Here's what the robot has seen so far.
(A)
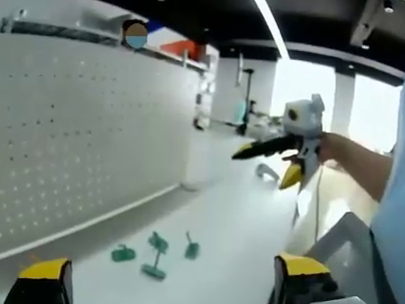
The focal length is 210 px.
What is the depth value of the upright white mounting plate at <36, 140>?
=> roughly 26 centimetres
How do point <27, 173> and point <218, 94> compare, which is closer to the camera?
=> point <27, 173>
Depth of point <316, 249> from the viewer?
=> roughly 31 centimetres
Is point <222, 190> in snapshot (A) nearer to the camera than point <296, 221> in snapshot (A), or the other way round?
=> point <296, 221> in snapshot (A)
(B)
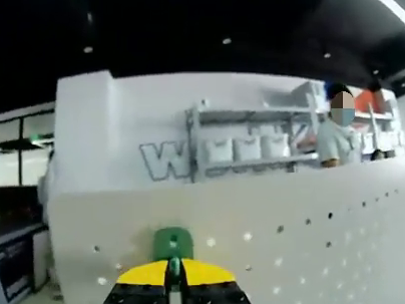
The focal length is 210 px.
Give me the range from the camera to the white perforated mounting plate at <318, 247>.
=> roughly 14 centimetres
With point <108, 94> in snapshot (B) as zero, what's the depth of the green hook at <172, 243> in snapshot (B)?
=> roughly -225 centimetres
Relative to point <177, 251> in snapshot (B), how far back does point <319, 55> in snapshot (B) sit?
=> roughly 236 centimetres
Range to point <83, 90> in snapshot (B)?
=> roughly 226 centimetres
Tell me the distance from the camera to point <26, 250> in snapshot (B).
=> roughly 132 centimetres
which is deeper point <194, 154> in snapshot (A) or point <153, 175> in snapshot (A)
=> point <194, 154> in snapshot (A)
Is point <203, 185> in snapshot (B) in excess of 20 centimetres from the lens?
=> no
